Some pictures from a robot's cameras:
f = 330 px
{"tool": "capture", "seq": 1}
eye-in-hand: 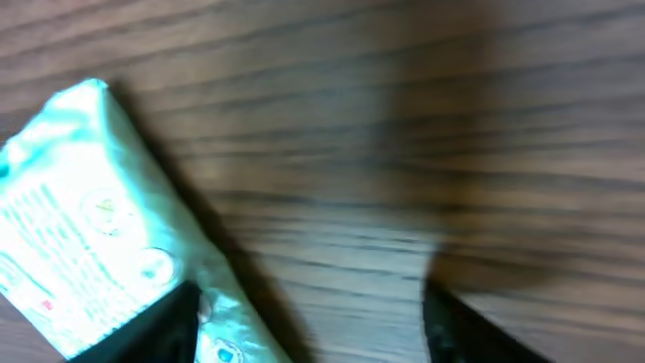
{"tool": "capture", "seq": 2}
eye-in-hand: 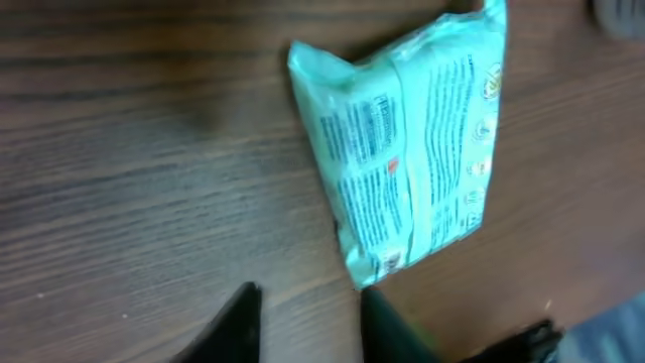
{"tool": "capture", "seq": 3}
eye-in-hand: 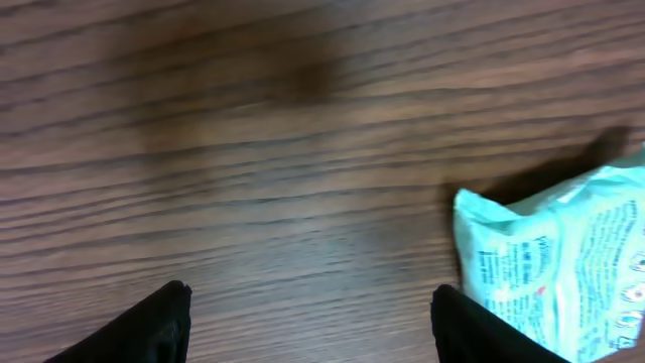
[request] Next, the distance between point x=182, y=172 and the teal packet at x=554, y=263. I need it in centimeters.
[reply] 13.7 cm
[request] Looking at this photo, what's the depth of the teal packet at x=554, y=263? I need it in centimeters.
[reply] 11.8 cm
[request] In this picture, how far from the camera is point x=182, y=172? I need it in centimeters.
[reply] 11.3 cm
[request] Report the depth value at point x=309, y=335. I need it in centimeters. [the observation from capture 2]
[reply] 20.7 cm
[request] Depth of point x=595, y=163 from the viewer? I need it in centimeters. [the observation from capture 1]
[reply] 7.3 cm
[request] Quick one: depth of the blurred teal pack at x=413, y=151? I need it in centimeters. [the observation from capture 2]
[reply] 12.2 cm
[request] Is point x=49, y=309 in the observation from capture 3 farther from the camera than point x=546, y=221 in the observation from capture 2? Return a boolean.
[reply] false
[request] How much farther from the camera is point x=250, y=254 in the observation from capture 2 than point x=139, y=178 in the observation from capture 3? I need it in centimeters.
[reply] 4.1 cm
